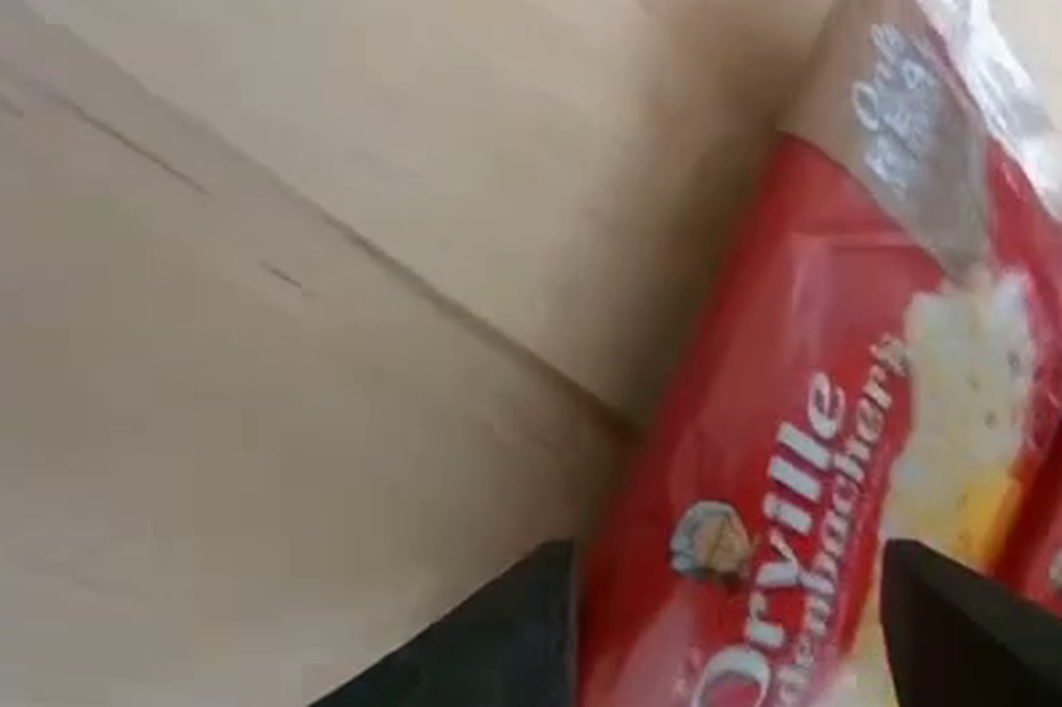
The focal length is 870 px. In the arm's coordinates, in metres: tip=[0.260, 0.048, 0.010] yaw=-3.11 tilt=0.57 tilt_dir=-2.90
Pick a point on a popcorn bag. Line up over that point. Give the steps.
Popcorn bag: pixel (897, 326)
Where the gripper would land: (718, 557)
Gap right in the image: about 0.032 m
Gap up in the image: about 0.028 m
Image right, in the arm's axes = (cos(yaw), sin(yaw)) = (cos(-3.11), sin(-3.11)) = (-1.000, -0.032)
Image up, in the arm's axes = (-sin(yaw), cos(yaw)) = (0.032, -1.000)
Move = gap right * image right + gap up * image up = 0.032 * (-1.000, -0.032) + 0.028 * (0.032, -1.000) = (-0.031, -0.029) m
Target = tip + move = (0.260, 0.048) + (-0.031, -0.029) = (0.229, 0.019) m
Length of the move = sqrt((-0.031)^2 + (-0.029)^2) = 0.042 m
Lined up before the move (within 0.02 m)? 0.042 >= 0.02, so no
